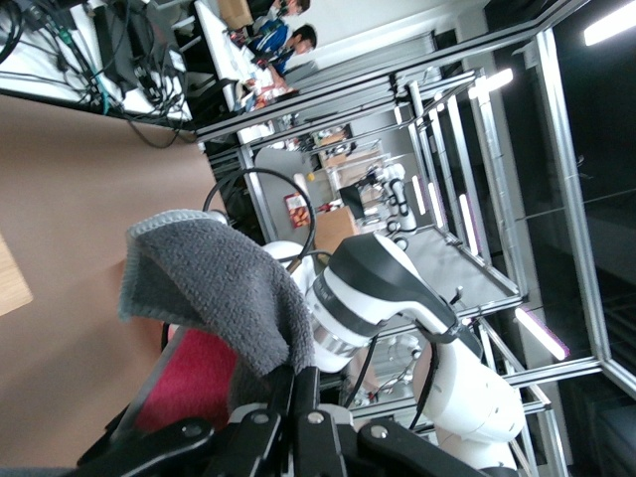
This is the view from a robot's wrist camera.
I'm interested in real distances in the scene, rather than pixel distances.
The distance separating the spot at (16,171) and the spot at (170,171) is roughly fifty-two centimetres.
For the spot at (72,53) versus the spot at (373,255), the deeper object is the spot at (72,53).
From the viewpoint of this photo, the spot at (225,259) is sixteen centimetres away.
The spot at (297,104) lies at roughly one hundred forty-two centimetres from the camera.
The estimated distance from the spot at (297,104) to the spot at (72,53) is seventy-five centimetres.
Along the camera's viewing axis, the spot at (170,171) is one hundred twelve centimetres out.
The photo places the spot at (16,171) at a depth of sixty-one centimetres.
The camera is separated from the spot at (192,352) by seventeen centimetres.
